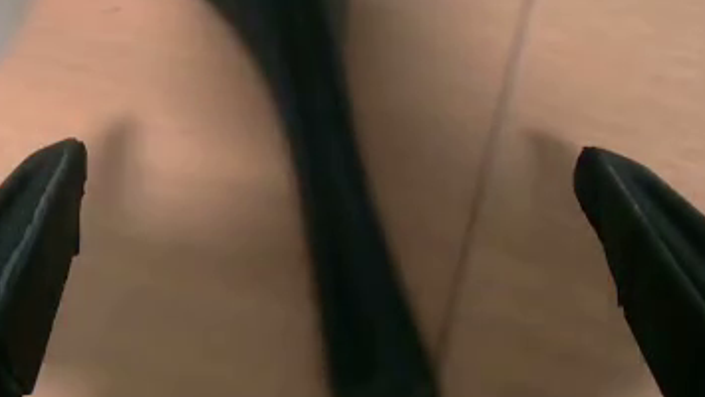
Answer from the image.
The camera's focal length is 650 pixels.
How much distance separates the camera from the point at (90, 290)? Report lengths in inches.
5.9 inches
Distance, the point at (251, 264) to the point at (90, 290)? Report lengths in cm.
3.8 centimeters
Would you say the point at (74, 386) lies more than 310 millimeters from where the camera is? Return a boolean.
False
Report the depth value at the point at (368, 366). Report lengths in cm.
14.1 centimeters
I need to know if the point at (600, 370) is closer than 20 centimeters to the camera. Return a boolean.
True
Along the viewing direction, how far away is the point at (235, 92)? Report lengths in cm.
17.0 centimeters
